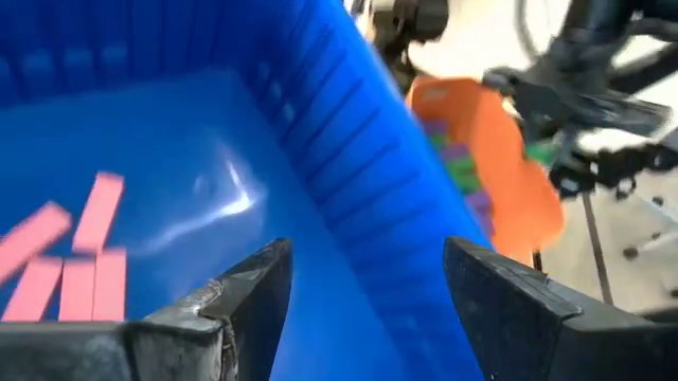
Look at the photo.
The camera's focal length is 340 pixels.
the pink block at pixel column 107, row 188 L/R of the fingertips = left
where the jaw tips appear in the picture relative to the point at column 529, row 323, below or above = above
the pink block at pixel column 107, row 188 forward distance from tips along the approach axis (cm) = 23.0
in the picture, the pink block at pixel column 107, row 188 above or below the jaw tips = above
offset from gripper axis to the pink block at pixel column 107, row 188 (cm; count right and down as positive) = (-25.0, 5.9)
